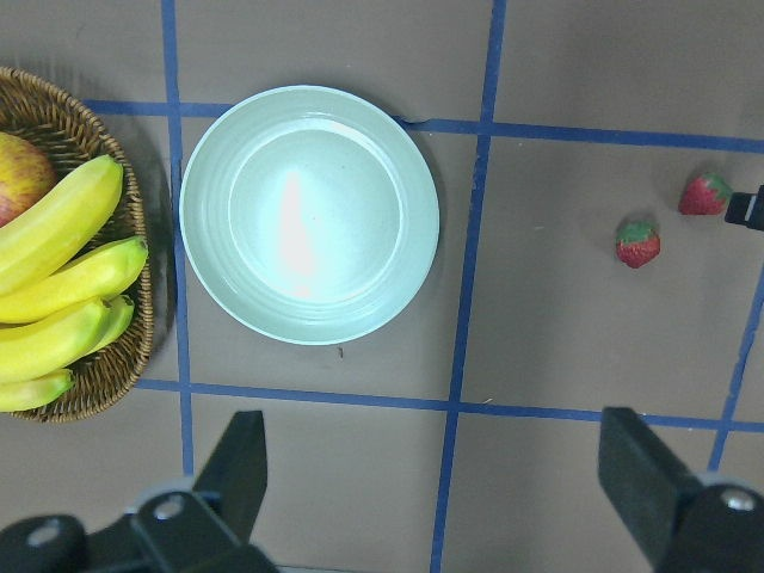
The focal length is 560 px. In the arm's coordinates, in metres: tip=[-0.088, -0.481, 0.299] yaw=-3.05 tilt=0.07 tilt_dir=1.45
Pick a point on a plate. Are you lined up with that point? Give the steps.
Plate: pixel (309, 215)
Going straight down, the gripper lands at: (419, 236)
Offset right in the image ≈ -0.086 m
Offset up in the image ≈ 0.015 m
Image right, in the arm's axes = (cos(yaw), sin(yaw)) = (cos(-3.05), sin(-3.05)) = (-0.996, -0.091)
Image up, in the arm's axes = (-sin(yaw), cos(yaw)) = (0.091, -0.996)
Move = offset right * image right + offset up * image up = -0.086 * (-0.996, -0.091) + 0.015 * (0.091, -0.996) = (0.087, -0.007) m
New position = tip + move = (-0.088, -0.481) + (0.087, -0.007) = (-0.001, -0.488) m
Distance to move = sqrt(0.087^2 + (-0.007)^2) = 0.087 m
Lined up (within 0.02 m)? 0.087 >= 0.02, so no
